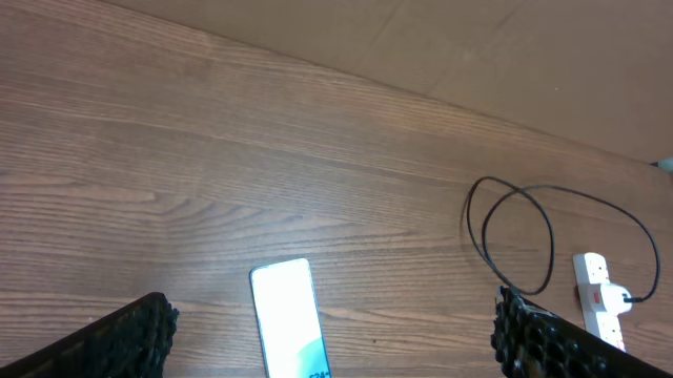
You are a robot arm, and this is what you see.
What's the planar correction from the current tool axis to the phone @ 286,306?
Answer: 63 mm to the left; 246 mm down
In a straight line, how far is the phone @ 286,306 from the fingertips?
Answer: approximately 355 mm
